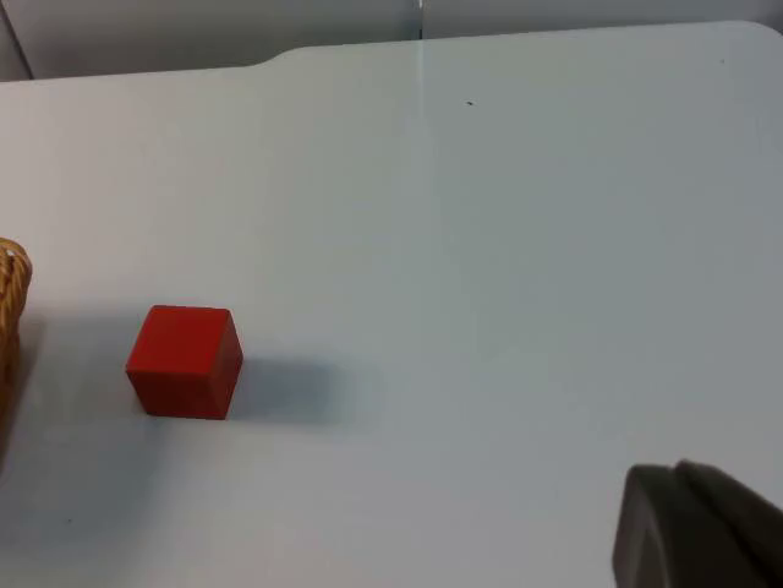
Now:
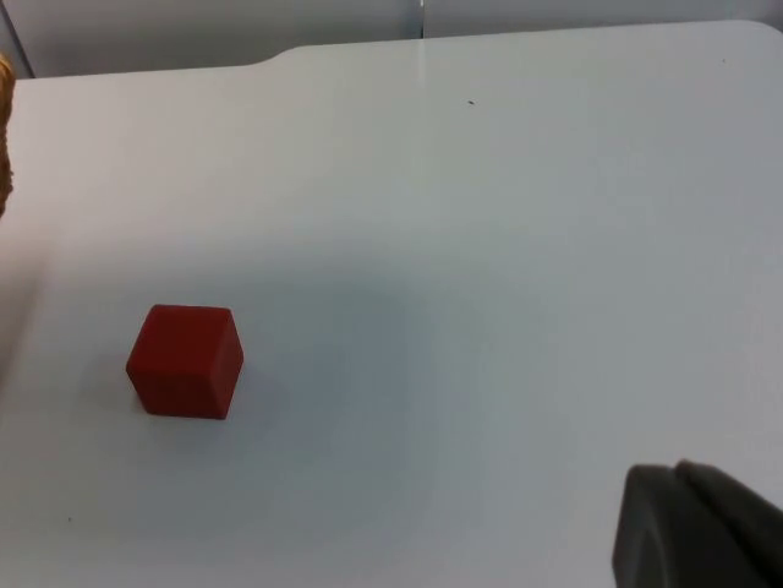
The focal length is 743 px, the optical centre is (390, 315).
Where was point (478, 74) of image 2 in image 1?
[478, 74]
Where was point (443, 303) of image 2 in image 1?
[442, 303]
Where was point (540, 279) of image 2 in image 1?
[539, 280]
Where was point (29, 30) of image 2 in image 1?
[29, 31]
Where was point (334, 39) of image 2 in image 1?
[334, 40]
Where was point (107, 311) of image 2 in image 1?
[106, 312]
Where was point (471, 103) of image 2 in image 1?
[470, 103]
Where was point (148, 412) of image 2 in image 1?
[148, 413]
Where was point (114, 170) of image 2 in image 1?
[114, 171]
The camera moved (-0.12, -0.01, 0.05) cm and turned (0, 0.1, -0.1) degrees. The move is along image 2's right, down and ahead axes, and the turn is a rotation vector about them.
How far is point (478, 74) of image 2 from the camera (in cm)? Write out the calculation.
Match in image 1: (478, 74)
Lens distortion: small
With the camera's turn undone = (478, 74) rotated by (0, -0.1, 0.1) degrees = (477, 74)
Shift in x = 477 - 478 = -1 px, too small to triangulate
Depth by eye ≈ 70.3 cm
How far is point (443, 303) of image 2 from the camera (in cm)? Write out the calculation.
Match in image 1: (442, 303)
Lens distortion: small
With the camera's turn undone = (442, 303) rotated by (0, -0.1, 0.1) degrees = (441, 303)
Shift in x = 441 - 443 = -2 px, too small to triangulate
Depth by eye ≈ 51.5 cm
